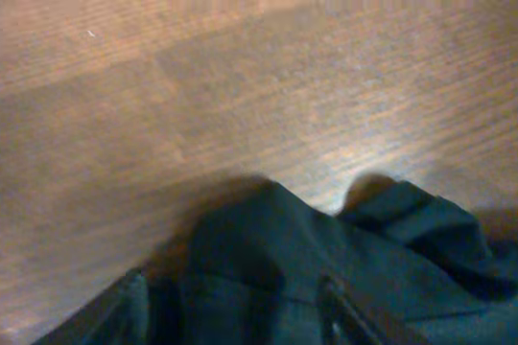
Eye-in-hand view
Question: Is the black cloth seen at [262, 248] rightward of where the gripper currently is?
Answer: yes

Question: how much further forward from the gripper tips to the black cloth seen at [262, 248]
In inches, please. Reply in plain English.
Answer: To be level with the black cloth seen at [262, 248], the gripper must still advance 1.5in.

